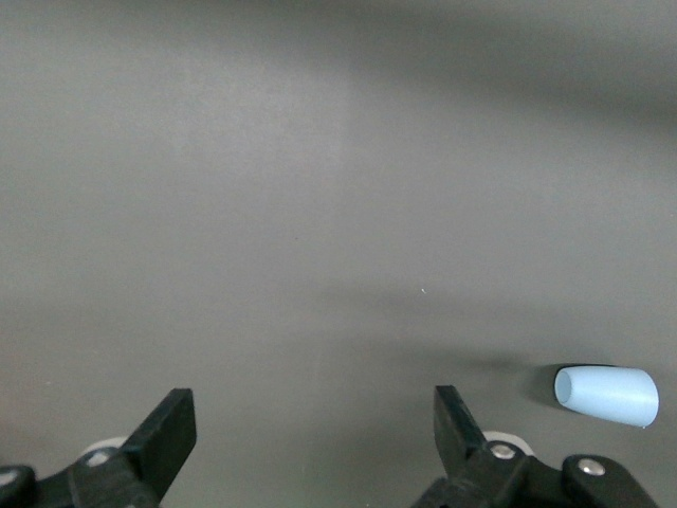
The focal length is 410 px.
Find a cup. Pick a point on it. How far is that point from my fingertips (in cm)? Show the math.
Where the fingertips would meet: pixel (316, 413), depth ≈ 16.4 cm
Cup: pixel (607, 394), depth ≈ 54.4 cm
Ahead = object depth − fingertip depth = 54.4 − 16.4 = 38.0 cm
Right of the fingertips ≈ 36.6 cm
Down from the fingertips ≈ 11.9 cm
Straight-line distance = √(ahead² + right² + down²) = √(38.0² + 36.6² + 11.9²) = 54.1 cm
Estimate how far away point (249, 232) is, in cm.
55.3
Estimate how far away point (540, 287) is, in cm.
58.2
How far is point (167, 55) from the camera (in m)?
0.511
